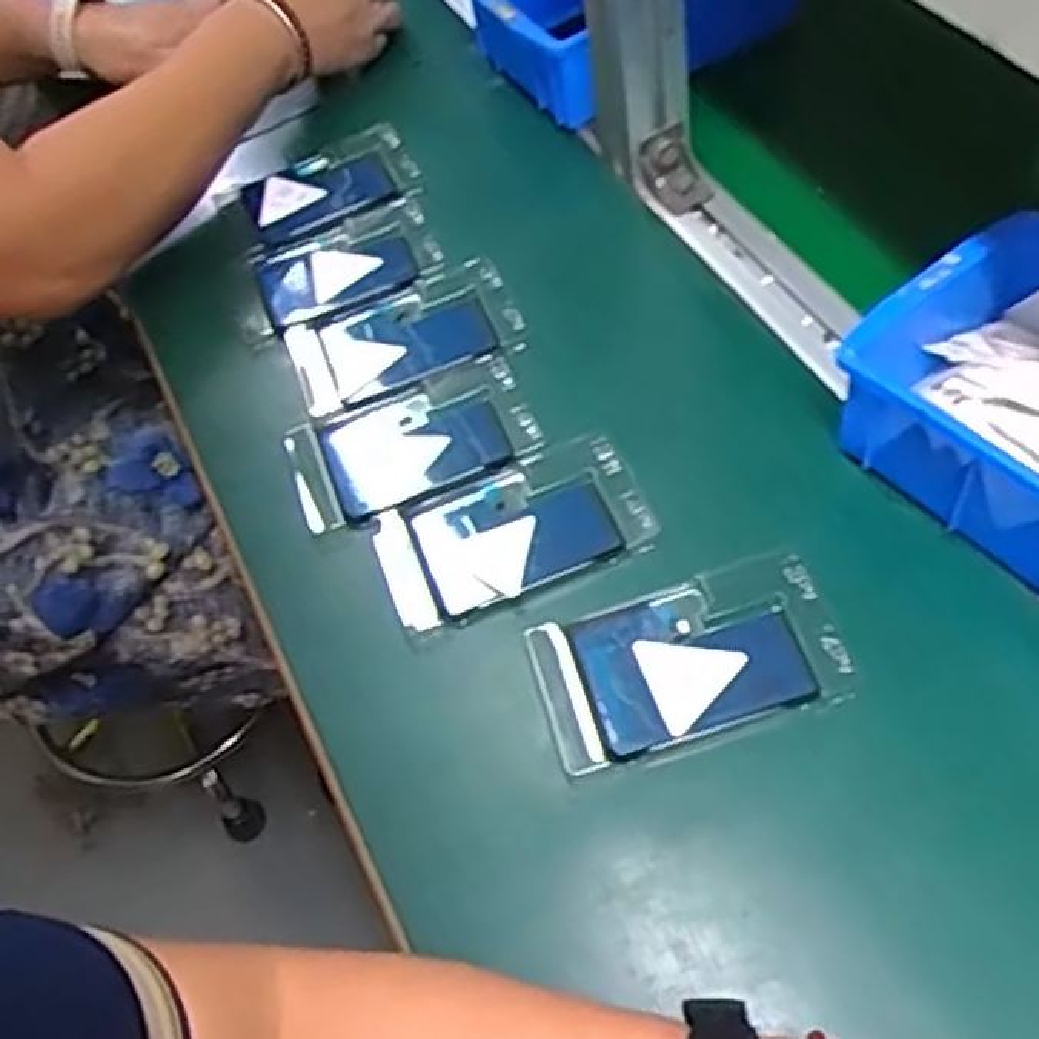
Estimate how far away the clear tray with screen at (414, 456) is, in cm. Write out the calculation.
Opposite edges: (296, 489), (525, 402)
Real size: about 12.5 cm
Apparent size = sqrt((525 - 296)^2 + (489 - 402)^2) = 245 px
Focal length: about 1060 px
Depth = focal length * real size / apparent size = 1060 * 12.5 / 245 = 54.1 cm
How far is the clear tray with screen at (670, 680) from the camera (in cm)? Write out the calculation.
Opposite edges: (545, 709), (831, 620)
Real size: about 12.8 cm
Apparent size = sqrt((831 - 545)^2 + (709 - 620)^2) = 300 px
Depth = focal length * real size / apparent size = 1060 * 12.8 / 300 = 45.2 cm
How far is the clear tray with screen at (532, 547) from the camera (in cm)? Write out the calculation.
Opposite edges: (386, 582), (636, 483)
Real size: about 12.9 cm
Apparent size = sqrt((636 - 386)^2 + (582 - 483)^2) = 269 px
Depth = focal length * real size / apparent size = 1060 * 12.9 / 269 = 50.8 cm
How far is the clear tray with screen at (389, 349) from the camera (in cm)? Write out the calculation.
Opposite edges: (297, 377), (510, 299)
Real size: about 12.5 cm
Apparent size = sqrt((510 - 297)^2 + (377 - 299)^2) = 227 px
Depth = focal length * real size / apparent size = 1060 * 12.5 / 227 = 58.4 cm
